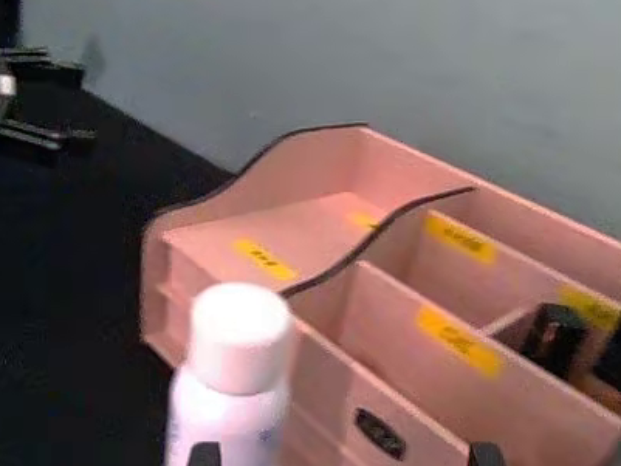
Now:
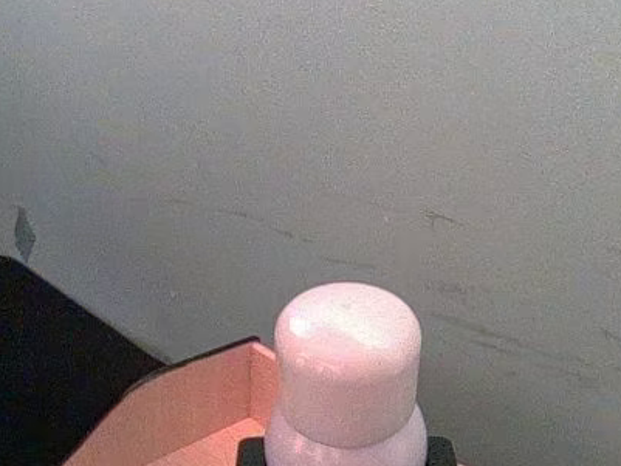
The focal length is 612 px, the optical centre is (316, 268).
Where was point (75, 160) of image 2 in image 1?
out of view
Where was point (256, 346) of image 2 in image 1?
[364, 130]
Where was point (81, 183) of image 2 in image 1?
[169, 10]
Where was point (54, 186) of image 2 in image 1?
[137, 14]
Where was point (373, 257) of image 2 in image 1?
[462, 72]
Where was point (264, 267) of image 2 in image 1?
[354, 84]
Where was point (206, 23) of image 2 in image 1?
out of view
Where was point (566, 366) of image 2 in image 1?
[613, 156]
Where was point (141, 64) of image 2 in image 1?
out of view
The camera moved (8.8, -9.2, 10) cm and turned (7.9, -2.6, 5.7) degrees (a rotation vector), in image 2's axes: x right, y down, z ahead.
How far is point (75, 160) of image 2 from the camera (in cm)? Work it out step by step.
In image 1: out of view, so can't triangulate
Estimated depth ≈ 64.8 cm
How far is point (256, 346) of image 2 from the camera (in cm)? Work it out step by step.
In image 1: (364, 130)
Lens distortion: small
Without the rotation = (364, 130) rotated by (-7.9, 2.6, -5.7) degrees = (381, 211)
Shift in y = 211 − 346 = -135 px
Pixels from centre = 211 − 268 = -57 px
Depth = (focal length × move down − pixels from centre × move ahead) / shift = (612 × (-9.2) − (-57) × 10) / (-135) = (-5630.4 − (-570)) / (-135) = -5060.4 / (-135) = 37.5 cm
